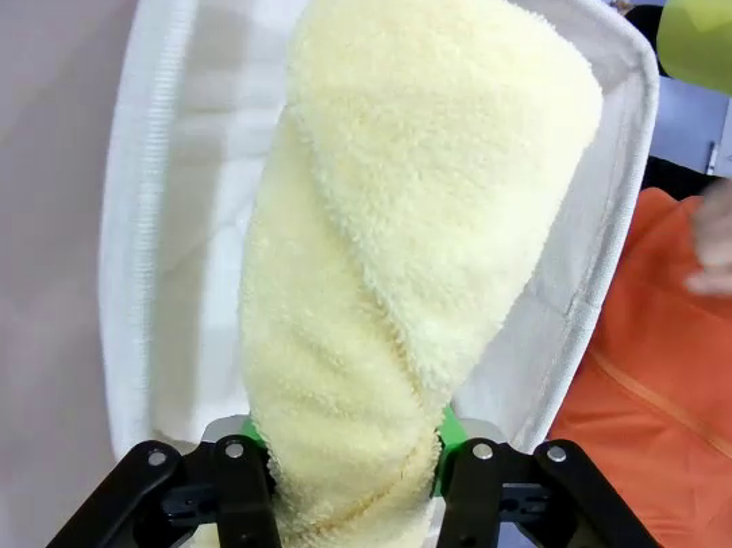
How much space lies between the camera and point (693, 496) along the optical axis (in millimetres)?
385

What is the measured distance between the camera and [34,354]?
0.231 m

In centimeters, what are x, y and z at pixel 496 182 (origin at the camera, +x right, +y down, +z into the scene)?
(2.4, -1.7, 8.8)

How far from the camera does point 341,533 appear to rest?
0.368ft

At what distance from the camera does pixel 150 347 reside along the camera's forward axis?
13.3 centimetres

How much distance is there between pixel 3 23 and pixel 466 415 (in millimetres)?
344

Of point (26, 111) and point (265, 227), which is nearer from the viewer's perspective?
point (265, 227)

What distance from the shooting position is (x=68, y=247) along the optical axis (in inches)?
8.83

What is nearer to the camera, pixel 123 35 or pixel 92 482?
pixel 123 35

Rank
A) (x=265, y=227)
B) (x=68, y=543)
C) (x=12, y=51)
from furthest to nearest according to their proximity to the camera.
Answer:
(x=12, y=51), (x=265, y=227), (x=68, y=543)

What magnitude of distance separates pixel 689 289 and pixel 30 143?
550mm

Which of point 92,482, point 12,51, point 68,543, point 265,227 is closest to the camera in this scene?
point 68,543

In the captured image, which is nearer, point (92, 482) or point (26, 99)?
point (26, 99)

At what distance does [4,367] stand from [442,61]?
278 millimetres

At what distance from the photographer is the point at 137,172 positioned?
0.361 ft

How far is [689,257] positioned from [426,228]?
48.3cm

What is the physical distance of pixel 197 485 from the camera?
0.317 ft

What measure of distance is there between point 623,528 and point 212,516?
0.090 meters

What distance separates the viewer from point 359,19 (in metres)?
0.087

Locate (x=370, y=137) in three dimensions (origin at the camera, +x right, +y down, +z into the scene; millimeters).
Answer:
(1, -26, 89)

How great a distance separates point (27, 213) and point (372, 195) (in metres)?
0.209

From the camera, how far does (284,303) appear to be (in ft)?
0.342

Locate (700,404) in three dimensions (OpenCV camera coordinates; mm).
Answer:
(329, 129, 392)
